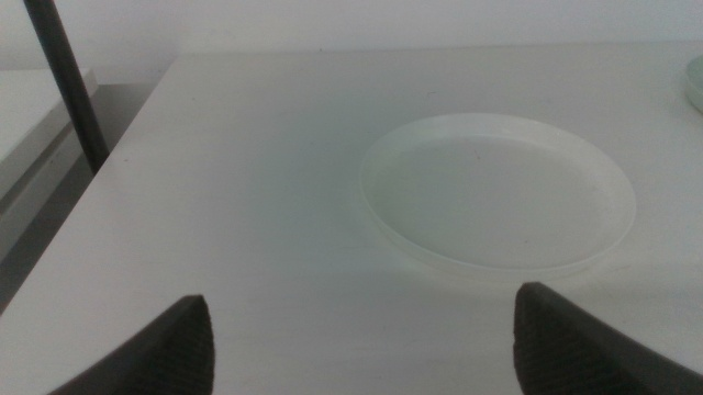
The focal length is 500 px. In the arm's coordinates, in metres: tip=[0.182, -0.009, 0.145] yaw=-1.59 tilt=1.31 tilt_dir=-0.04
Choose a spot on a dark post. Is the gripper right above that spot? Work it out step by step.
Dark post: at (67, 77)
Where the gripper would land: below the picture
Gap right in the picture ≈ -0.216 m
Gap up in the picture ≈ 0.288 m
Picture right, in the arm's axes = (cos(yaw), sin(yaw)) = (cos(-1.59), sin(-1.59)) = (-0.019, -1.000)
Picture up, in the arm's axes = (-sin(yaw), cos(yaw)) = (1.000, -0.019)
Move = gap right × picture right + gap up × picture up = -0.216 × (-0.019, -1.000) + 0.288 × (1.000, -0.019) = (0.292, 0.211) m
Target = tip + move = (0.182, -0.009) + (0.292, 0.211) = (0.474, 0.202) m
Length of the move = √(0.292² + 0.211²) = 0.360 m
Lined up (within 0.02 m)? 0.360 ≥ 0.02, so no
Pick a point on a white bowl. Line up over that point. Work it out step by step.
White bowl: at (500, 199)
Where the gripper would land: below the picture
Gap right in the picture ≈ 0.110 m
Gap up in the picture ≈ 0.215 m
Picture right, in the arm's axes = (cos(yaw), sin(yaw)) = (cos(-1.59), sin(-1.59)) = (-0.019, -1.000)
Picture up, in the arm's axes = (-sin(yaw), cos(yaw)) = (1.000, -0.019)
Move = gap right × picture right + gap up × picture up = 0.110 × (-0.019, -1.000) + 0.215 × (1.000, -0.019) = (0.213, -0.114) m
Target = tip + move = (0.182, -0.009) + (0.213, -0.114) = (0.395, -0.123) m
Length of the move = √(0.213² + (-0.114)²) = 0.242 m
Lined up already (within 0.02 m)? 0.242 ≥ 0.02, so no
